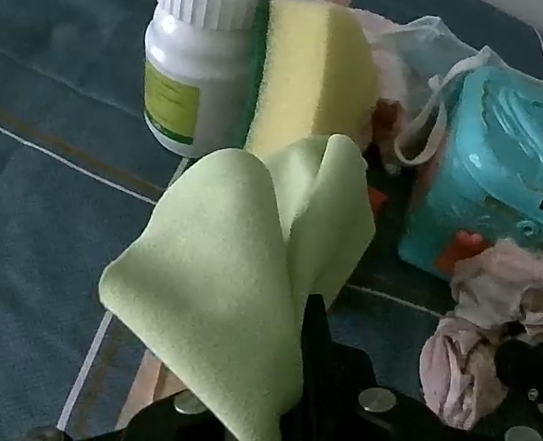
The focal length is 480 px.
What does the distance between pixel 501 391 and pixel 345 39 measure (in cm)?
16.4

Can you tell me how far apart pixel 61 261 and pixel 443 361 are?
0.171m

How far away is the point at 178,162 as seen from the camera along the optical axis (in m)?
0.237

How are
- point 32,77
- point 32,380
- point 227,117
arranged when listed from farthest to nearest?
point 32,77 → point 227,117 → point 32,380

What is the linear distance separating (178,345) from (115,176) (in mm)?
156

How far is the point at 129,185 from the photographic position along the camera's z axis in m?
0.223

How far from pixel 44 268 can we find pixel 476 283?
0.186 metres

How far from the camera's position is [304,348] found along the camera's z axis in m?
0.100

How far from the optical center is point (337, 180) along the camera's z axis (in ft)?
0.476

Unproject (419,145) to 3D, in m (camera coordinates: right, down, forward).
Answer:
(0.073, -0.037, 0.226)

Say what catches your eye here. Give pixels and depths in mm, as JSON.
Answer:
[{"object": "white bottle", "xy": [200, 41], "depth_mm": 181}, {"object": "yellow sponge", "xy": [309, 72], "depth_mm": 169}, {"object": "light green cloth", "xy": [239, 275], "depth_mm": 99}]

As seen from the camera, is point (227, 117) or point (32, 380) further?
point (227, 117)

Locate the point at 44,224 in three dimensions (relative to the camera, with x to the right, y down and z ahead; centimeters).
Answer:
(-10.4, 0.3, 20.3)

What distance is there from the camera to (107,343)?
0.598 feet

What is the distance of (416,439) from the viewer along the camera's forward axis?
6.9cm

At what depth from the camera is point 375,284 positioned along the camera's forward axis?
22.2 cm

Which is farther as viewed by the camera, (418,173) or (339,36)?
(418,173)

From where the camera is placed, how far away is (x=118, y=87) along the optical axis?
0.254 meters
